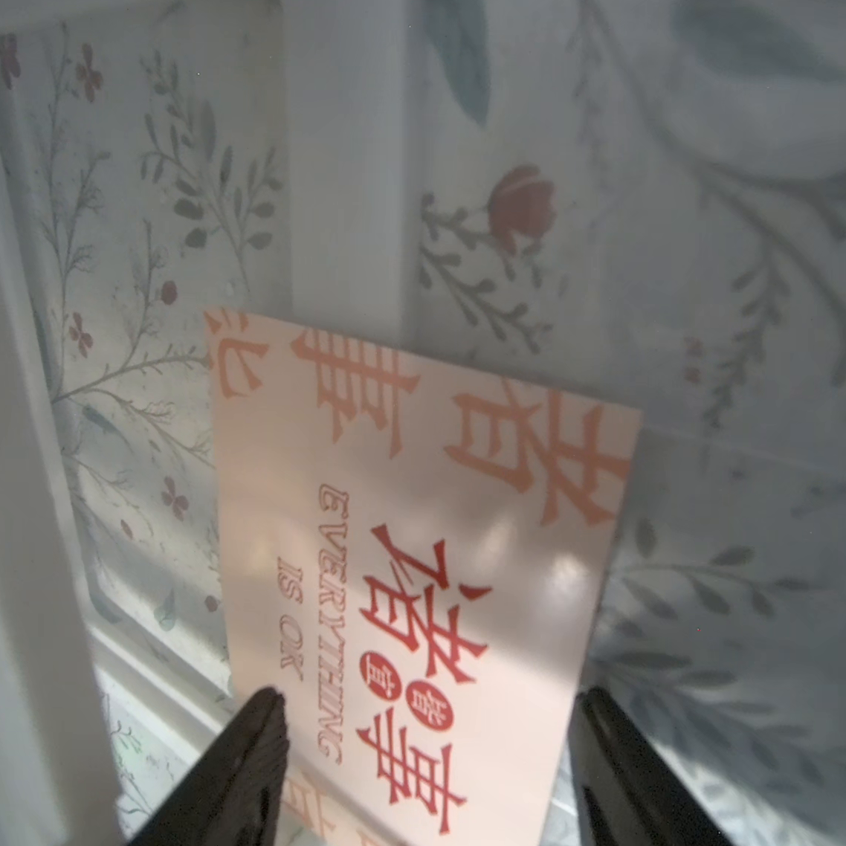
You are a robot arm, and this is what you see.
In the left-right direction, the peach card located at (424,485) is displaced from the claw by 0.3 centimeters left.
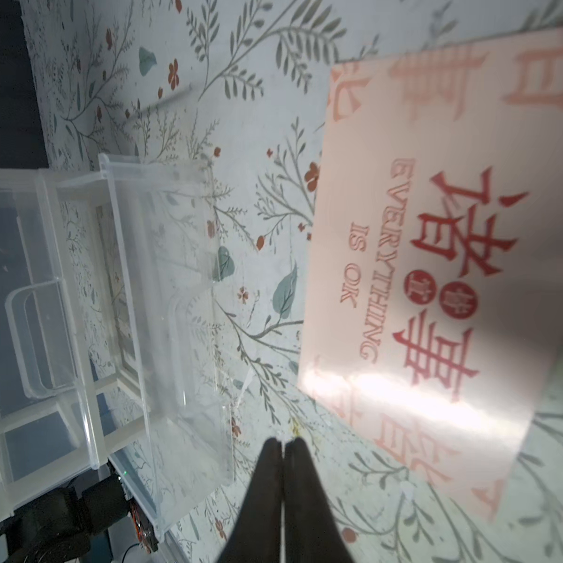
In the left-right direction, the peach card located at (481,141) is displaced from the claw by 5.8 centimeters right.
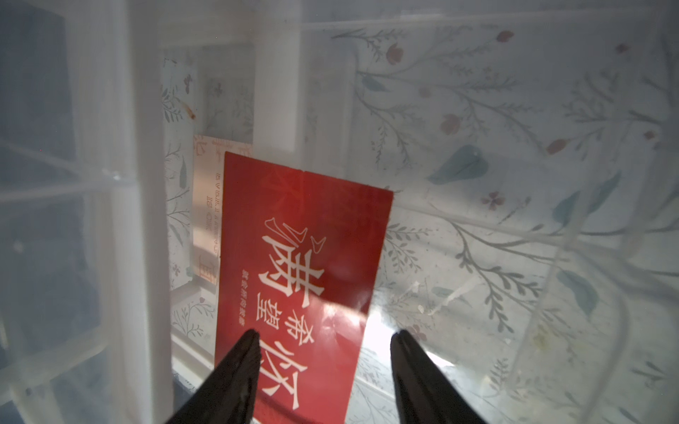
In the left-right direction, the red card located at (305,223) is displaced from the claw by 1.2 centimeters left.
